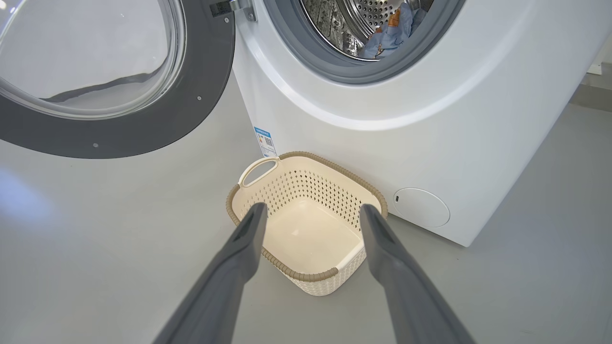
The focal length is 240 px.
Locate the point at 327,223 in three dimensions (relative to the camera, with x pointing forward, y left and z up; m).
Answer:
(0.535, -0.051, -0.119)

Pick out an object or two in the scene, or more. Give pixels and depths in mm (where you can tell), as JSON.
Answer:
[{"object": "clothes", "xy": [390, 30], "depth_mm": 406}, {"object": "washing machine door", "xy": [95, 71]}, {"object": "basket", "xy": [309, 157], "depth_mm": 514}]

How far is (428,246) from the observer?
1.487 ft

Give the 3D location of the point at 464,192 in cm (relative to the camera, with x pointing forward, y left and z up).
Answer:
(35.5, -24.5, -3.3)

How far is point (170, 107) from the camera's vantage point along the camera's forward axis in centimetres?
42.2

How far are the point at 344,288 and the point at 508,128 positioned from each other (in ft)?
1.136

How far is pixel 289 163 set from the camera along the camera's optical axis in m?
0.530

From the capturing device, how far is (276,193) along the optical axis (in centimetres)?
55.1

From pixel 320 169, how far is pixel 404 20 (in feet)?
1.026

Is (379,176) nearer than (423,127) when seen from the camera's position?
No

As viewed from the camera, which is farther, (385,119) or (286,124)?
(286,124)

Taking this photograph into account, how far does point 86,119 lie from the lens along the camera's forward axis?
0.367 metres

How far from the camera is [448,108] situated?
295 mm

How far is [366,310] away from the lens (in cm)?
38.7

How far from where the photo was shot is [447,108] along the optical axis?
0.972 ft

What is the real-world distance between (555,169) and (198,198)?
92.8cm

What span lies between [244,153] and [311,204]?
1.080ft

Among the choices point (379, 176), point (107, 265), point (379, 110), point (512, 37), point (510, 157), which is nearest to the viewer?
point (512, 37)
